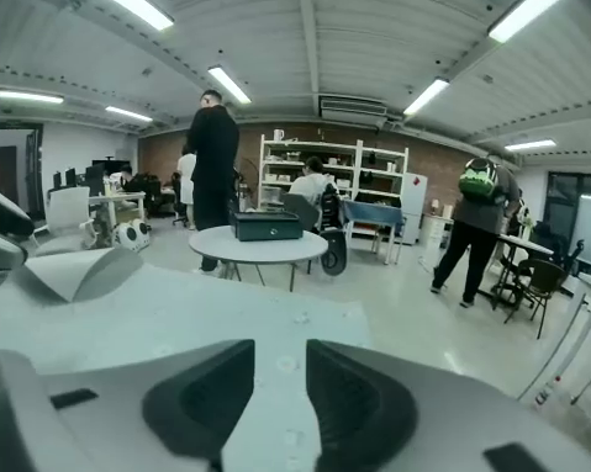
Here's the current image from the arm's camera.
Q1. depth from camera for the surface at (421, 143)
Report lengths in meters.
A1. 3.7 m.

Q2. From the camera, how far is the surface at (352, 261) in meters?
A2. 2.5 m.

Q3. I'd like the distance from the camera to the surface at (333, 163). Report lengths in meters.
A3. 3.8 m.

